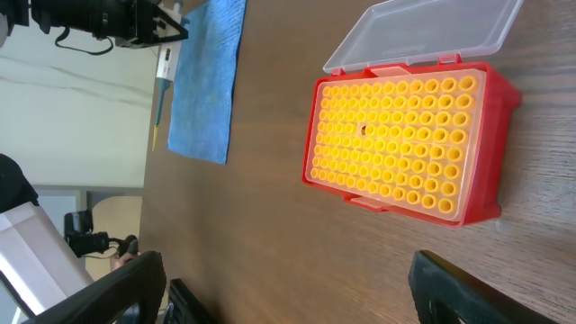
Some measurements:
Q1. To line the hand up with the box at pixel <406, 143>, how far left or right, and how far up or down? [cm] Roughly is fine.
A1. right 7 centimeters, then up 0 centimeters

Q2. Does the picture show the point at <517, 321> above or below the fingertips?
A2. below

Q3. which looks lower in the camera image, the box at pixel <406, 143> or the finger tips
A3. the finger tips

